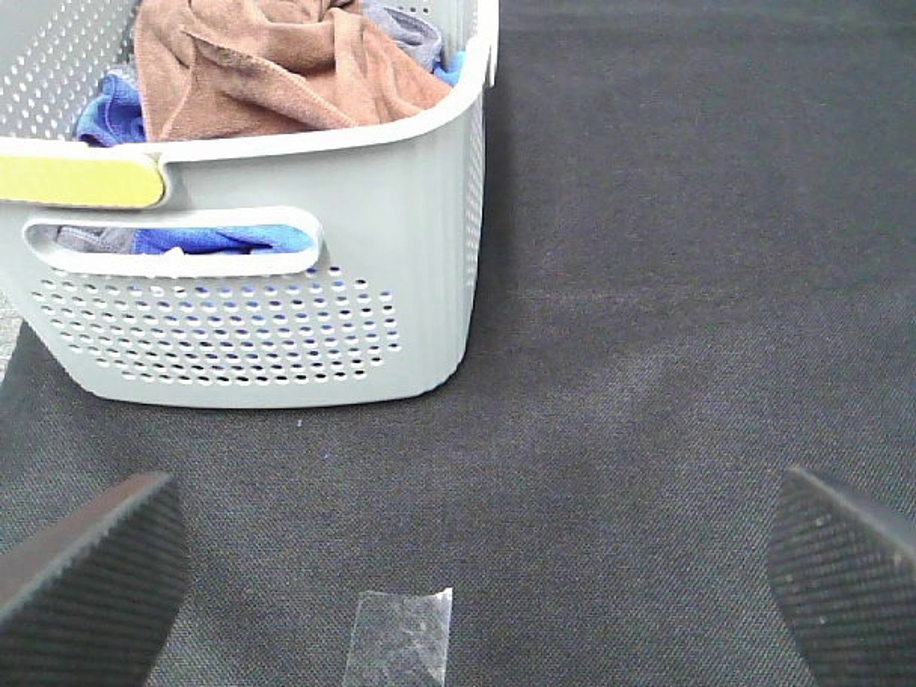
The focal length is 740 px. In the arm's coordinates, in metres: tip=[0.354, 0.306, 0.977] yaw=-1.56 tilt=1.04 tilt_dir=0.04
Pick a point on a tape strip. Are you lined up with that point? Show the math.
Tape strip: at (403, 653)
Where the gripper would land, going straight down: below the image
Gap right in the image: about -0.038 m
Gap up in the image: about 0.047 m
Image right, in the arm's axes = (cos(yaw), sin(yaw)) = (cos(-1.56), sin(-1.56)) = (0.011, -1.000)
Image up, in the arm's axes = (-sin(yaw), cos(yaw)) = (1.000, 0.011)
Move = gap right * image right + gap up * image up = -0.038 * (0.011, -1.000) + 0.047 * (1.000, 0.011) = (0.047, 0.039) m
New position = tip + move = (0.354, 0.306) + (0.047, 0.039) = (0.401, 0.345) m
Distance to move = sqrt(0.047^2 + 0.039^2) = 0.061 m
Lined up (within 0.02 m)? 0.061 >= 0.02, so no
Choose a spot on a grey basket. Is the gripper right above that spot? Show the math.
Grey basket: at (258, 323)
Where the gripper would land, going straight down: below the image
Gap right in the image: about -0.108 m
Gap up in the image: about 0.174 m
Image right, in the arm's axes = (cos(yaw), sin(yaw)) = (cos(-1.56), sin(-1.56)) = (0.011, -1.000)
Image up, in the arm's axes = (-sin(yaw), cos(yaw)) = (1.000, 0.011)
Move = gap right * image right + gap up * image up = -0.108 * (0.011, -1.000) + 0.174 * (1.000, 0.011) = (0.173, 0.110) m
New position = tip + move = (0.354, 0.306) + (0.173, 0.110) = (0.527, 0.416) m
Distance to move = sqrt(0.173^2 + 0.110^2) = 0.205 m
Lined up (within 0.02 m)? 0.205 >= 0.02, so no
